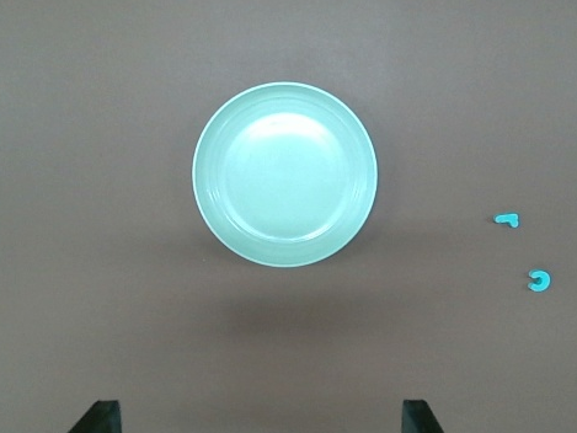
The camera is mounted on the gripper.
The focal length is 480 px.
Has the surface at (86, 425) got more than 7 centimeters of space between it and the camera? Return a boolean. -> true
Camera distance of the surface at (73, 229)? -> I'd say 55.4 centimeters.
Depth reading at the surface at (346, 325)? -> 56.0 centimeters from the camera.
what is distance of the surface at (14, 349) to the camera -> Somewhere near 57.9 centimeters.
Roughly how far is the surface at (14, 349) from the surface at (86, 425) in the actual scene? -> roughly 54.1 centimeters
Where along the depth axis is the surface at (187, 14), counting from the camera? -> About 51.4 centimeters from the camera.
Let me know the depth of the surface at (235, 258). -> Roughly 55.3 centimeters from the viewpoint.
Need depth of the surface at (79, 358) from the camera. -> About 57.8 centimeters.
